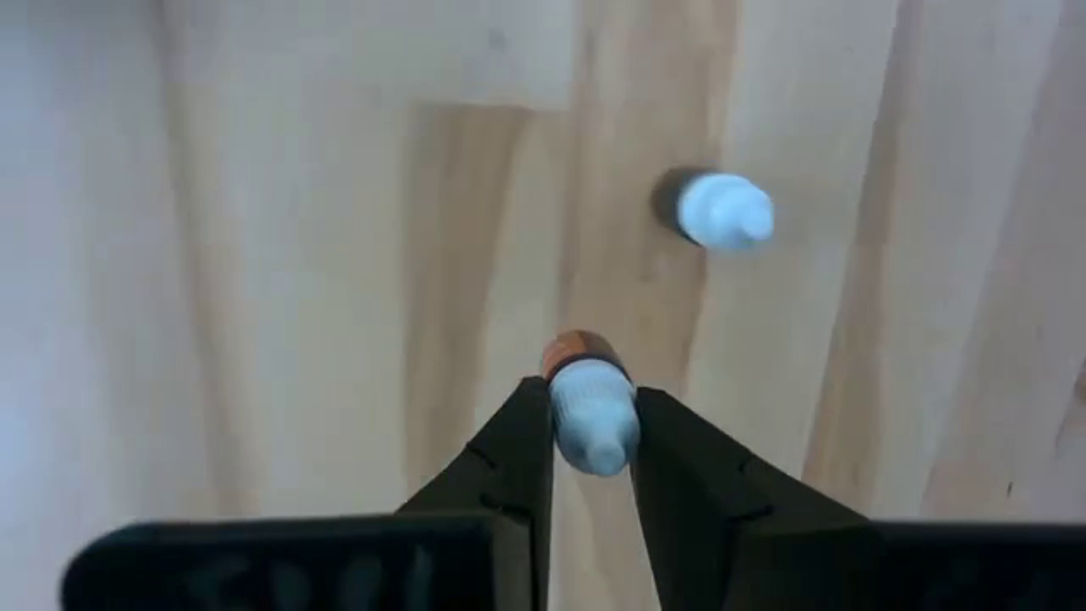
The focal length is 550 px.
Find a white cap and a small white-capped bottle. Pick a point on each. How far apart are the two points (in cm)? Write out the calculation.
White cap: pixel (725, 209), depth ≈ 11.2 cm
Small white-capped bottle: pixel (594, 391), depth ≈ 9.7 cm
Offset in the image plane ≈ 4.5 cm
Depth offset = 11.2 − 9.7 = 1.5 cm
Total distance = √(offset in the image plane² + depth offset²) = √(4.5² + 1.5²) = 4.7 cm
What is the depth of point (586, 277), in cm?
15.7
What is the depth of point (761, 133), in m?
0.150
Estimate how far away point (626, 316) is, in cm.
16.1
